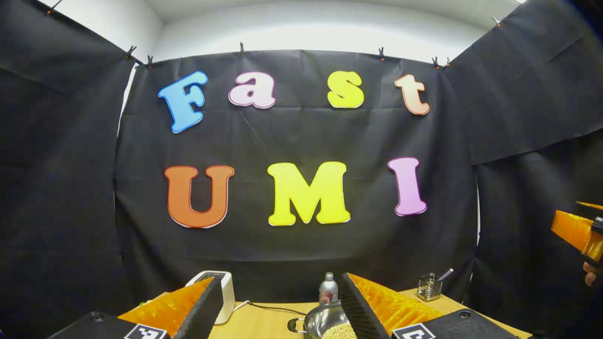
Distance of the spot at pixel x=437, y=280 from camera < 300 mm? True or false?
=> false
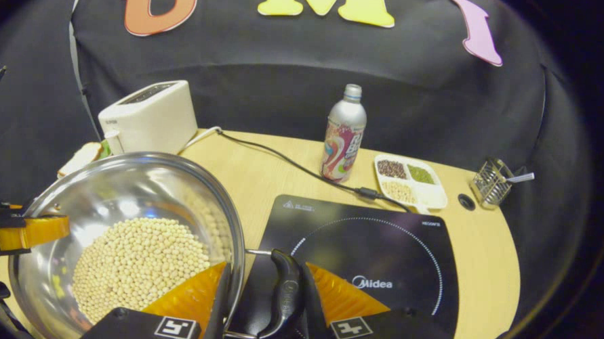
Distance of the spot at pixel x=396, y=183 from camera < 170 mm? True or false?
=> false
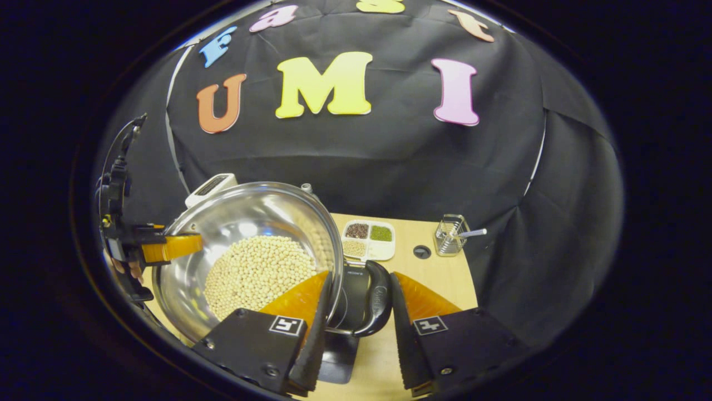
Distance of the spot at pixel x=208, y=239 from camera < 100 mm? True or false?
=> false
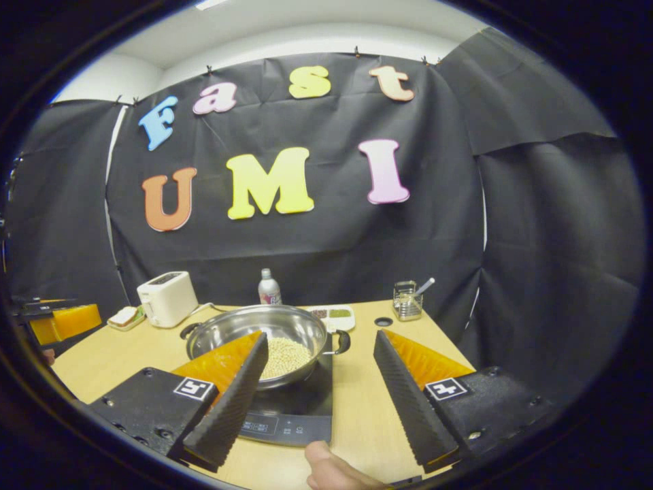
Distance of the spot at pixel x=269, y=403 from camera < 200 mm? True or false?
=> false
